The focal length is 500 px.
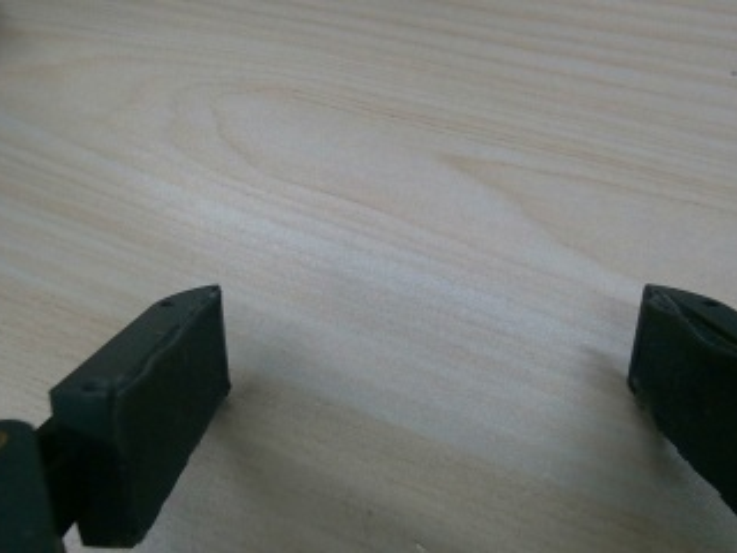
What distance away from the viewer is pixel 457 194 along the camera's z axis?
125 mm

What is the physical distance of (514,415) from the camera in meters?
0.10

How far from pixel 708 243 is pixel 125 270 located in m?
0.14

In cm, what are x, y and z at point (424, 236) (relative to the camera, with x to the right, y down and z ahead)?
(1.4, -1.0, 12.0)

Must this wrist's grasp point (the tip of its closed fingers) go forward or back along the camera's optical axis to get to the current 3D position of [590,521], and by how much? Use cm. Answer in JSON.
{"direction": "back", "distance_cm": 2.5}

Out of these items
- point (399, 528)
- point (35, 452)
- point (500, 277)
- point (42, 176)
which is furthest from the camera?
point (42, 176)

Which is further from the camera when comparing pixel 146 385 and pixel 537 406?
pixel 537 406

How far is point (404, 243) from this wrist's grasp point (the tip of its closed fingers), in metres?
0.02

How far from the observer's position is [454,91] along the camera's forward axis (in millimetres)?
143

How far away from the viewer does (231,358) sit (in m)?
0.11

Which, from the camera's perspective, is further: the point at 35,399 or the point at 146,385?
the point at 35,399

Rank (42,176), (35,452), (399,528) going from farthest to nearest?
(42,176), (399,528), (35,452)

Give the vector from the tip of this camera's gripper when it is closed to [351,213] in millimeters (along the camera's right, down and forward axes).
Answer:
(-17, -22, 12)

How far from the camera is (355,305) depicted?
0.367 feet

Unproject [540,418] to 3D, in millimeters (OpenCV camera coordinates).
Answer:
(34, 28, 97)

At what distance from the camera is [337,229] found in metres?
0.12

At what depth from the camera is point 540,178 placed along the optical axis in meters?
0.13

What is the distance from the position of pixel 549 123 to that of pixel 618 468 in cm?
8.9

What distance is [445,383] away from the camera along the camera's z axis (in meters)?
0.10

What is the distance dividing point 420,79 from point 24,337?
12.1cm

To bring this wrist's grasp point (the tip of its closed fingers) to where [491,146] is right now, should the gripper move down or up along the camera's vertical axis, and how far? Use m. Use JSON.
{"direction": "up", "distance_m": 0.041}

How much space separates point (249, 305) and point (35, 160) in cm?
8.0

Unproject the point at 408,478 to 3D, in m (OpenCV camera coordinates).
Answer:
(0.008, 0.038, 0.093)

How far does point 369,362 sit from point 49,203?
0.10 metres

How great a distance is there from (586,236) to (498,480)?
0.06 m

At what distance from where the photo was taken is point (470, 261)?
0.12 meters

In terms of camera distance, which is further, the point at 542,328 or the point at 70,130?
the point at 70,130
